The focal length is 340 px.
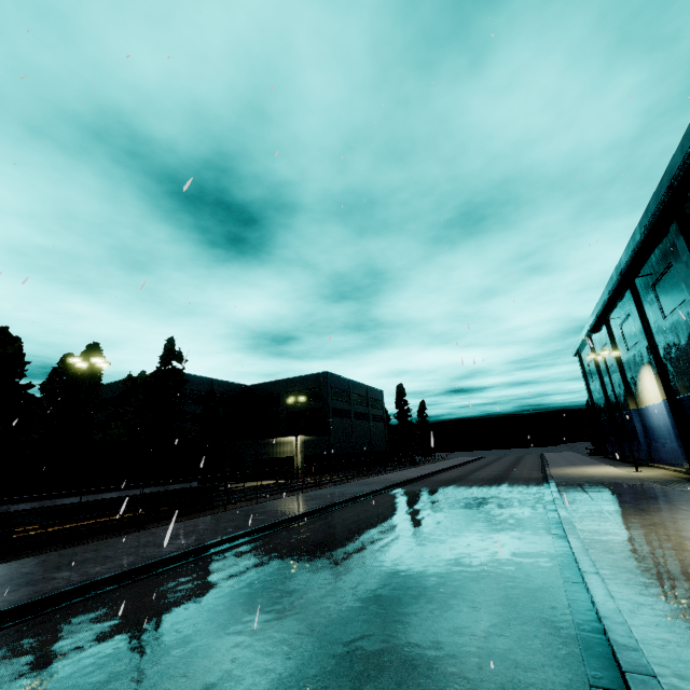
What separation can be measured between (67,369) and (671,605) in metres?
57.3

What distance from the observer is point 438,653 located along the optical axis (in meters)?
5.38

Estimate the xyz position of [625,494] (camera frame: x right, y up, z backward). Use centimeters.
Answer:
(1367, -727, -1680)

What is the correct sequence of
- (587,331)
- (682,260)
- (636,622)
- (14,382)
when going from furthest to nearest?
1. (587,331)
2. (14,382)
3. (682,260)
4. (636,622)

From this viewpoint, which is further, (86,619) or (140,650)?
(86,619)

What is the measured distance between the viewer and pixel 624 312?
3119cm

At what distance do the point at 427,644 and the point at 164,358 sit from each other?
33.1 m

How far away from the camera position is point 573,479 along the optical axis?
24.2 m

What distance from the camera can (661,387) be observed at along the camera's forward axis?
83.5 ft

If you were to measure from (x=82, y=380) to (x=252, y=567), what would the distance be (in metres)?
36.3

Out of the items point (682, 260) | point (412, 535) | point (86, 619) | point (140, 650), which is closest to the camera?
point (140, 650)

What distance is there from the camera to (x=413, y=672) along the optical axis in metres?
4.97

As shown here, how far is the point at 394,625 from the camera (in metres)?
6.32

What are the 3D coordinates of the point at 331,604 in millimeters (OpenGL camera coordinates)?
(-289, -5555, -7391)

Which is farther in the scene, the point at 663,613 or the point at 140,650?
the point at 140,650

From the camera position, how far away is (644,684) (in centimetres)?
402

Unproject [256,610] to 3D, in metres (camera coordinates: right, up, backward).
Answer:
(-1.89, -5.64, -7.32)

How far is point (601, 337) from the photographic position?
4062 cm

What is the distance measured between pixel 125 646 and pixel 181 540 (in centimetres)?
758

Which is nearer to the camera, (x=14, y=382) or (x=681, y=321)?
(x=681, y=321)

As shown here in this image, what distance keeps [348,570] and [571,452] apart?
73.5 metres

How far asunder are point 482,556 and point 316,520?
30.2 ft

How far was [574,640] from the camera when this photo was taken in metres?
5.48
